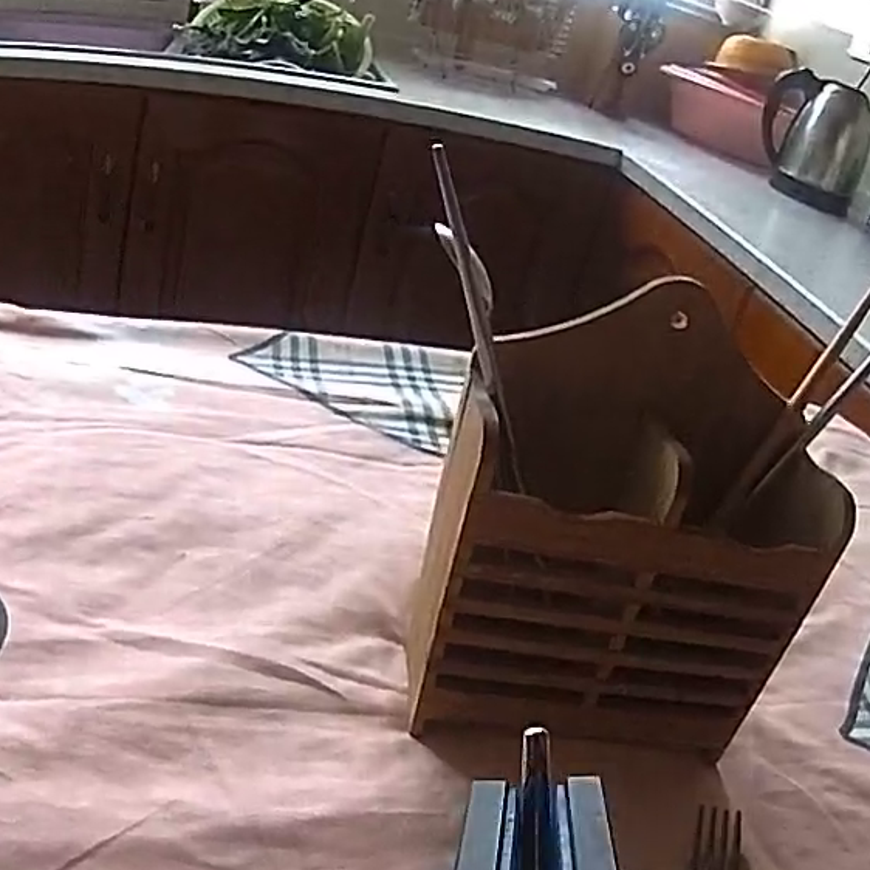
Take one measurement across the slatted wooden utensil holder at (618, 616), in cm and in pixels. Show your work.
Physical size ≈ 19.4 cm
Edges: (603, 748), (682, 276)
Apparent size = √((682 - 603)² + (748 - 276)²) = 479 px
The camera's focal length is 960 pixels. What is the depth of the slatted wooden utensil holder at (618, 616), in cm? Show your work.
Distance from the camera = focal length · physical size / apparent size = 960 · 19.4 / 479 = 38.9 cm
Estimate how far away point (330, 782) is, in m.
0.342
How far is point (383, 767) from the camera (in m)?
0.357
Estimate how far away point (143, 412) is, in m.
0.503
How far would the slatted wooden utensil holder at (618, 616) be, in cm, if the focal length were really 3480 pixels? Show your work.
Distance from the camera = focal length · physical size / apparent size = 3480 · 19.4 / 479 = 140.9 cm
